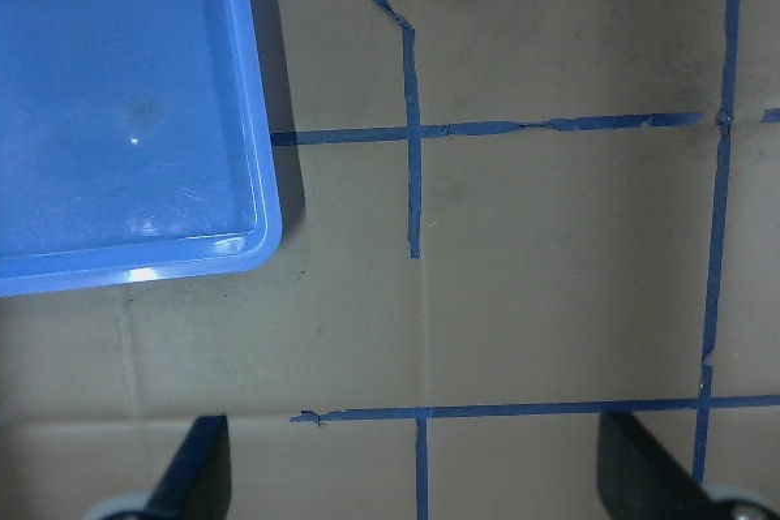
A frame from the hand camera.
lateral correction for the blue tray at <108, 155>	Left
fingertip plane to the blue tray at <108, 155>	329 millimeters
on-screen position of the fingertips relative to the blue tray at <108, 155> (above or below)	Below
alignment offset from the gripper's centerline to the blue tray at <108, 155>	216 millimeters left, 63 millimeters up
